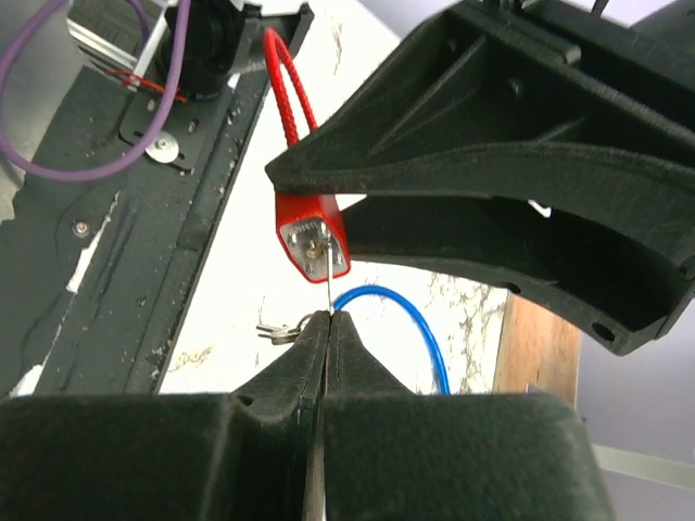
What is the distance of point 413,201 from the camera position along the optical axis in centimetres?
16.6

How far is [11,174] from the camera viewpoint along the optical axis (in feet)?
1.041

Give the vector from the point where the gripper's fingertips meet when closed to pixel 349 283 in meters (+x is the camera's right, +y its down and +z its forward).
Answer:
(0.005, 0.005, 0.348)

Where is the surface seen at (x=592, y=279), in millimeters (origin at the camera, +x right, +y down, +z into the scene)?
(76, 5, 133)

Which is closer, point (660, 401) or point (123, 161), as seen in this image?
point (123, 161)

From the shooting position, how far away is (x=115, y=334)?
348 mm

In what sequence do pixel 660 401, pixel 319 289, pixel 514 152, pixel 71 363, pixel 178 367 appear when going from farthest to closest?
pixel 660 401, pixel 319 289, pixel 178 367, pixel 71 363, pixel 514 152

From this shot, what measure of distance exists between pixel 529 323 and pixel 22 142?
68.5 centimetres

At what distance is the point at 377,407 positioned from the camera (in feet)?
0.109

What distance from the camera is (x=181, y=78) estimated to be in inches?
15.19

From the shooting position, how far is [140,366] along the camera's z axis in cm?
35.7

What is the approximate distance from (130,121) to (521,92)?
35.8 centimetres

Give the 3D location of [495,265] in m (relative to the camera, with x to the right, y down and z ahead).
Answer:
(0.049, 0.001, 0.143)

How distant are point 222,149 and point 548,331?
1.976 ft

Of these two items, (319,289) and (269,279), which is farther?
(319,289)

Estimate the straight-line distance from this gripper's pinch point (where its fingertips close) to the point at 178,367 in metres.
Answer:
0.276

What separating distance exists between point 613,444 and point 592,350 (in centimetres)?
16.3

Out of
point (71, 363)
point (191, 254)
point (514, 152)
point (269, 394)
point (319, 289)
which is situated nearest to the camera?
point (269, 394)

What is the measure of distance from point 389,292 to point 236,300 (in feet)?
0.636

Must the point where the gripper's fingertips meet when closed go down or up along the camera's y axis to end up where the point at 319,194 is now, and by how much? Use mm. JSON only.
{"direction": "up", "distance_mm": 42}

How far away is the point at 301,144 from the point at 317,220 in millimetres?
28

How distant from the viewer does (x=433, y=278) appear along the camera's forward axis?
58.7cm

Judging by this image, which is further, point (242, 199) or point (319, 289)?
point (319, 289)

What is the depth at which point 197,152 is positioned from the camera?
16.01 inches

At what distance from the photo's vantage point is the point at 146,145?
34.5 cm

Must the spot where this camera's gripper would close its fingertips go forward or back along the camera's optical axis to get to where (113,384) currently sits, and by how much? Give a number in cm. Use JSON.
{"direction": "forward", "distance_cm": 19.4}

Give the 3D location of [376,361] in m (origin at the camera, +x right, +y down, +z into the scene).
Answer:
(0.006, 0.022, 0.095)
